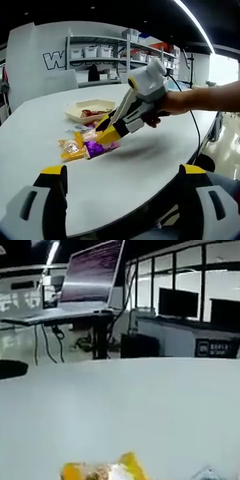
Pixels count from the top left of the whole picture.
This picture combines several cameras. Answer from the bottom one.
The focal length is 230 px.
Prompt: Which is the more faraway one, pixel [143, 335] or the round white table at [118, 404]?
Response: pixel [143, 335]

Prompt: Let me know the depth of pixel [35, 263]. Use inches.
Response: 210.8 inches

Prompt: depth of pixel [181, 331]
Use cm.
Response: 225.6 centimeters

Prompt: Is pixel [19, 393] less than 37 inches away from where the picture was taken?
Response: yes

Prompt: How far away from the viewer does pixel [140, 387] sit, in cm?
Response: 42.7 centimeters

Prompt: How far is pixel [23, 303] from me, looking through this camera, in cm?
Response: 548.5 centimeters

